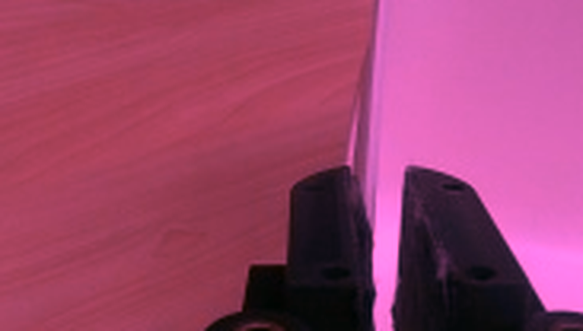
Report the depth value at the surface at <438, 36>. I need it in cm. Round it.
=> 21
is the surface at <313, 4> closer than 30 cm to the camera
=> Nope.
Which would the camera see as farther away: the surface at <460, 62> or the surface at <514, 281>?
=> surface at <460, 62>
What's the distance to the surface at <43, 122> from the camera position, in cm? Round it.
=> 31
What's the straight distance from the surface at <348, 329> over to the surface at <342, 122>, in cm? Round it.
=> 26
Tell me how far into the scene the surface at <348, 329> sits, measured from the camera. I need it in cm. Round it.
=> 8
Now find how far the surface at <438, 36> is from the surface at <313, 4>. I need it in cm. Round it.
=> 19
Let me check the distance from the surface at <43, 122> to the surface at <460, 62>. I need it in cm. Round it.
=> 19
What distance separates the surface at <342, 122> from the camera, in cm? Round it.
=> 33
